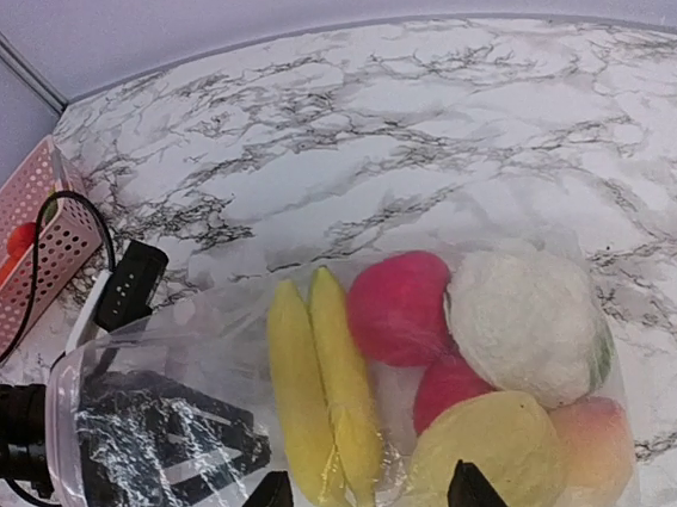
To align with the stationary gripper, must the white cauliflower move right?
(a) No
(b) Yes
a

Compared with the bag at 358,375, is the toy food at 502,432 on the right or the left in the picture?
(a) right
(b) left
a

Is the toy food farther from the camera than the bag at 358,375? Select farther if so, closer if not.
(a) farther
(b) closer
b

